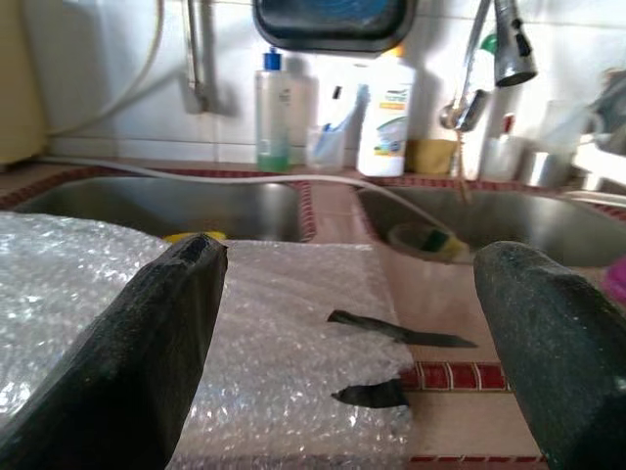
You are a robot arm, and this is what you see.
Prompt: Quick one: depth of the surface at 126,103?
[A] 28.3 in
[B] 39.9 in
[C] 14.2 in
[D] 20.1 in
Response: [A]

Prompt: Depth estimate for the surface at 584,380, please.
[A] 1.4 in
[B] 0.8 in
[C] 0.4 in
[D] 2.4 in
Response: [D]

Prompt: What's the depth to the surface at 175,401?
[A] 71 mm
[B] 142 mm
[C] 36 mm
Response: [A]

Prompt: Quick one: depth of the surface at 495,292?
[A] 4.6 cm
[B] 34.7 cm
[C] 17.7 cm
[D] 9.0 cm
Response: [D]

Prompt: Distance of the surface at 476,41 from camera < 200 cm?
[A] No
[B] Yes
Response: [B]

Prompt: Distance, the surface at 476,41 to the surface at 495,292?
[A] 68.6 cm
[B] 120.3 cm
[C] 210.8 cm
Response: [A]

